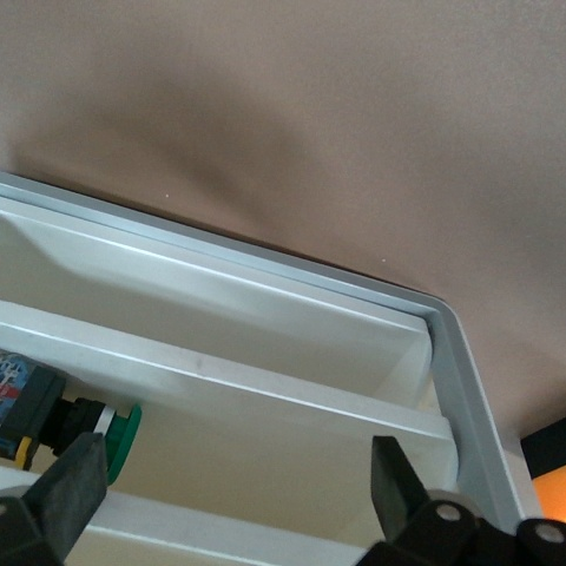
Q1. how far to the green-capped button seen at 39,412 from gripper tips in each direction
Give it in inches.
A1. Left 3.4 inches, up 0.3 inches, forward 1.2 inches

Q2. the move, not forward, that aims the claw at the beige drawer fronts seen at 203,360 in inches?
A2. Left 0.7 inches, up 1.1 inches

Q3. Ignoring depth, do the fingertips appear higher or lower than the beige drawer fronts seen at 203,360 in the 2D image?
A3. Lower

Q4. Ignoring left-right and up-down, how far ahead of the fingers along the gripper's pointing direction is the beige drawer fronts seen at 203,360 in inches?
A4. 1.4 inches

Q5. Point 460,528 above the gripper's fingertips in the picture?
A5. No

